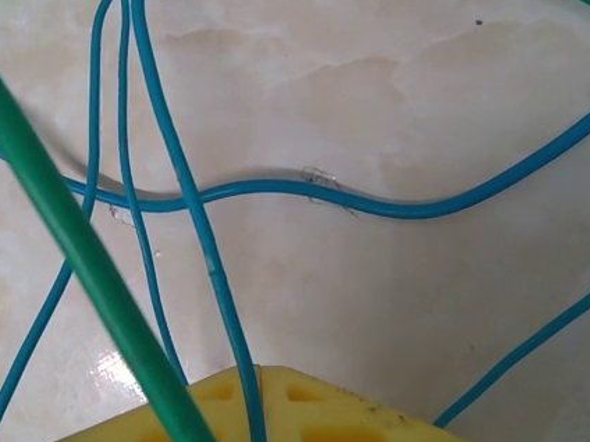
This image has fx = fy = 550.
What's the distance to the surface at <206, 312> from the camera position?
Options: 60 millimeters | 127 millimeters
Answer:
127 millimeters
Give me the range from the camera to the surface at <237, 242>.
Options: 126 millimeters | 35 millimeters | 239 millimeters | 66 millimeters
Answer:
126 millimeters
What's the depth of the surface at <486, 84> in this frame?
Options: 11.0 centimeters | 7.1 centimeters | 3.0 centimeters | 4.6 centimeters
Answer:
11.0 centimeters
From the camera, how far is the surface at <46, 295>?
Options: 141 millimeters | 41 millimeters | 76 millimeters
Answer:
141 millimeters
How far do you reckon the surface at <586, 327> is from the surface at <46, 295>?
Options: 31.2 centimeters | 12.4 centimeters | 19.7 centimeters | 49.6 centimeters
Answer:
12.4 centimeters
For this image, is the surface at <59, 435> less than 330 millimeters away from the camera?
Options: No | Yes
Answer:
Yes
